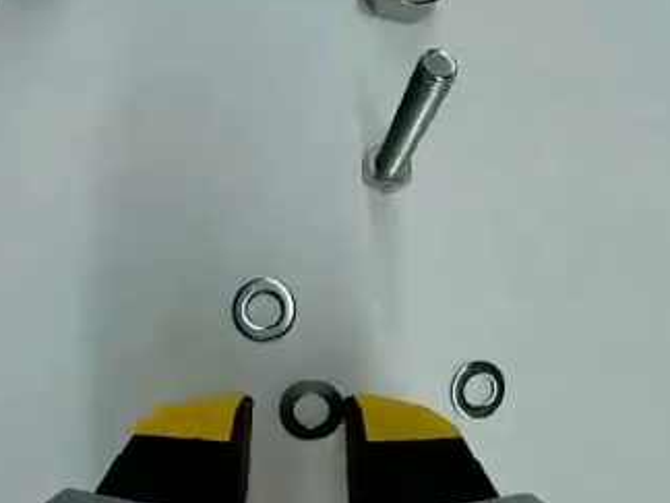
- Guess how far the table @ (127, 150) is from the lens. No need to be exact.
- 0.14 m.
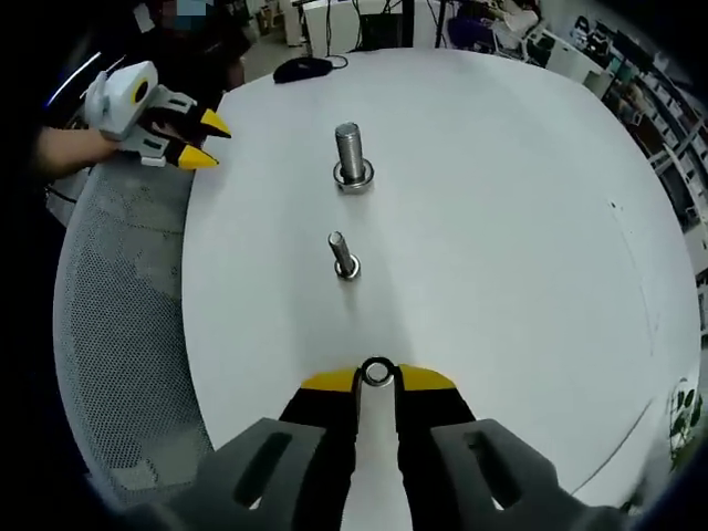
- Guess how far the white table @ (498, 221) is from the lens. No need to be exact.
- 0.20 m.
